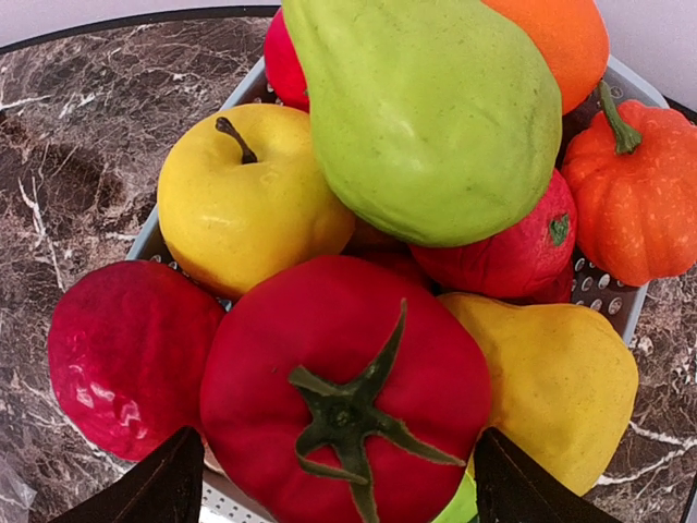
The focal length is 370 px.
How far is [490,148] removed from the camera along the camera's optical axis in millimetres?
68

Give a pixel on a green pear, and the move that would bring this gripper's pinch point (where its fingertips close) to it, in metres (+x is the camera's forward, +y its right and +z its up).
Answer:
[436, 109], offset (-0.026, 0.019, 0.082)

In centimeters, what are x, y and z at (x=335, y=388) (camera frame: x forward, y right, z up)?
(7.5, 0.0, -2.6)

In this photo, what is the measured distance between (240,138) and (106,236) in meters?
0.183

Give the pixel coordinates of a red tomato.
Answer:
[343, 392]

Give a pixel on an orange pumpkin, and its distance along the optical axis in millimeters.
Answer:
(637, 207), 103 millimeters

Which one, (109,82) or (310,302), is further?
(109,82)

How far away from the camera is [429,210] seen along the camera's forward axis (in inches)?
3.06

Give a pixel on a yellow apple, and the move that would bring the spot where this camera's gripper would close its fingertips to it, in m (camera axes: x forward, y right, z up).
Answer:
[245,196], offset (0.012, -0.027, 0.071)

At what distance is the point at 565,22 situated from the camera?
0.320ft

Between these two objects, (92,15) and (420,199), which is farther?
(92,15)

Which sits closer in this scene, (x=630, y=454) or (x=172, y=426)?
(x=172, y=426)

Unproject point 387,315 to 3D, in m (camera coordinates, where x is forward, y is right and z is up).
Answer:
(0.082, 0.011, -0.012)

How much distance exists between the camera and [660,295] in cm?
20.8

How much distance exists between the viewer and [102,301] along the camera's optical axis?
96 millimetres

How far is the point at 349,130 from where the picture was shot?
0.254 ft

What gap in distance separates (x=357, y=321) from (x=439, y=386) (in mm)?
23

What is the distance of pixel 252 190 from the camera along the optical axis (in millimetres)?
105

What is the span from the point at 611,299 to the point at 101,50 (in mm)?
441

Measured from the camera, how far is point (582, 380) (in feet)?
0.285

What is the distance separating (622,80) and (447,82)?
179mm
